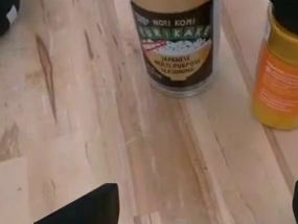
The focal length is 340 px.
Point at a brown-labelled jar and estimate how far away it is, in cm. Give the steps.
Position in the image: (170, 22)
Edges: (134, 21), (217, 21)
Size in pixels = 217 - 134 = 83 px
Actual size: about 5.3 cm
Distance = focal length * actual size / size in pixels = 340 * 5.3 / 83 = 21.7 cm
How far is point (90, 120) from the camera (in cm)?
26.5
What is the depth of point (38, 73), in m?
0.291
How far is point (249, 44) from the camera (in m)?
0.290
